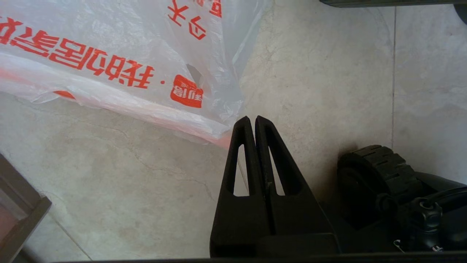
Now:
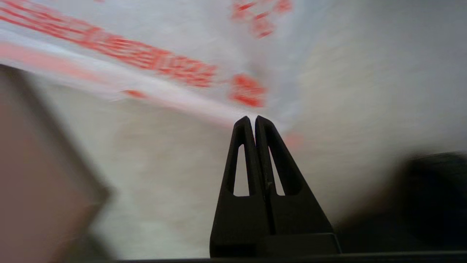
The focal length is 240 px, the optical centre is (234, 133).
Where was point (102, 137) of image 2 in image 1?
[35, 142]
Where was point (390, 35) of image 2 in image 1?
[320, 43]
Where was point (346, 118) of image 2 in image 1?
[285, 117]
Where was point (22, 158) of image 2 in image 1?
out of view
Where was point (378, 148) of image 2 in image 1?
[314, 144]
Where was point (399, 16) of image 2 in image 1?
[326, 26]
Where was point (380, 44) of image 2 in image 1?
[311, 50]
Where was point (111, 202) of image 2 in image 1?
[48, 212]
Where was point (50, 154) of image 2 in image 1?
out of view
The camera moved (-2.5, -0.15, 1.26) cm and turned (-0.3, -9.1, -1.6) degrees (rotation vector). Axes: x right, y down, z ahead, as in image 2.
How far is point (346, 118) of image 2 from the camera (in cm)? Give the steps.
In image 1: (285, 117)
Lens distortion: small
With the camera's turn undone = (285, 117) rotated by (0.3, 9.1, 1.6) degrees = (327, 117)
Disparity in x = 327 - 346 = -19 px
Pixels from centre = 327 - 234 = 93 px
Depth = (focal length × move right - pixels from centre × move ahead) / disparity = (240 × (-2.5) - 93 × 1.26) / (-19) = (-600 - 117.18) / (-19) = -717.18 / (-19) = 37.7 cm
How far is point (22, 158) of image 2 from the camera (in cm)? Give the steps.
In image 1: out of view, so can't triangulate
Estimated depth ≈ 31.0 cm
